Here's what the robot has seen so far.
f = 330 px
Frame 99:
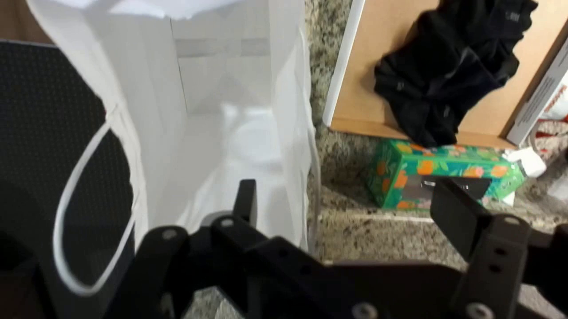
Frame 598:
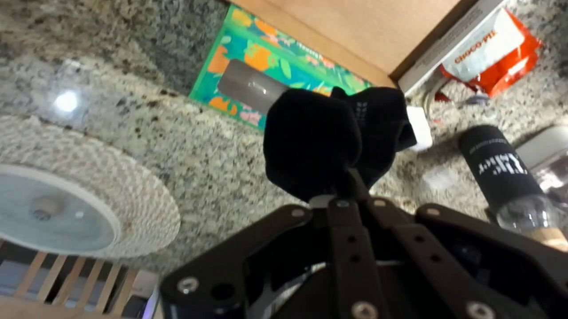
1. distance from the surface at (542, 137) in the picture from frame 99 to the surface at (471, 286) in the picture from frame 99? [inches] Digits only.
31.2
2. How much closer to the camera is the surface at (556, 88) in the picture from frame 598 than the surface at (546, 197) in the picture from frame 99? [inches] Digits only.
11.0
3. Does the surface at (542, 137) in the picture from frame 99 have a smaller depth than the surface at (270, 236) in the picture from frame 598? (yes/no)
No
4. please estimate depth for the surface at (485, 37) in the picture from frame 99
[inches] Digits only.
20.3
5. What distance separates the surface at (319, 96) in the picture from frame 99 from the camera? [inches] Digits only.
22.8
